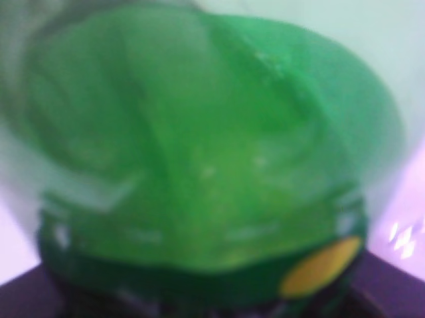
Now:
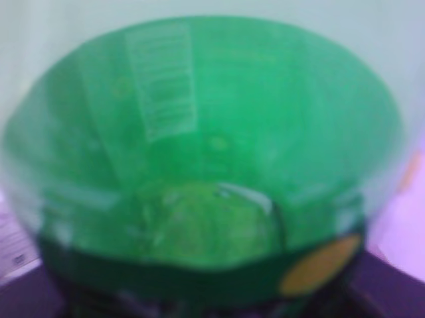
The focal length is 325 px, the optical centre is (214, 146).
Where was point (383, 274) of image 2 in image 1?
on the gripper
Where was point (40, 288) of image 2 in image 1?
on the gripper
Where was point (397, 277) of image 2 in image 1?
on the gripper
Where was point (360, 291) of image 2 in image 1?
on the gripper
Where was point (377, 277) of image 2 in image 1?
on the gripper
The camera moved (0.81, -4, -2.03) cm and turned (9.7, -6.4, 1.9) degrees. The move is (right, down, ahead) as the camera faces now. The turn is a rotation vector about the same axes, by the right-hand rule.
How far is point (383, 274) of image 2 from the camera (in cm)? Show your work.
Match in image 1: it moves with the camera, so can't triangulate
Depth by eye ≈ 6.9 cm
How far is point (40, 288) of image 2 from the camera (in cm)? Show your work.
Match in image 1: it moves with the camera, so can't triangulate
Depth by eye ≈ 6.5 cm
